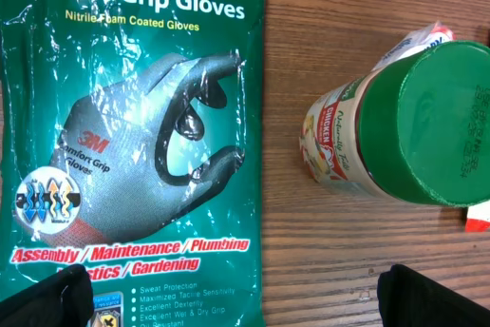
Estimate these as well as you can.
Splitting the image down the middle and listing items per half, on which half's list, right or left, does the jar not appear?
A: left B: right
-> A: left
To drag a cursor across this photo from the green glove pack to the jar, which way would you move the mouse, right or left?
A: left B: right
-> B: right
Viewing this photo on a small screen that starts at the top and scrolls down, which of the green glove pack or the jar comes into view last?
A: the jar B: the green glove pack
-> A: the jar
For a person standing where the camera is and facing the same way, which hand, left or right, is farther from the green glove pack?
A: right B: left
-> A: right
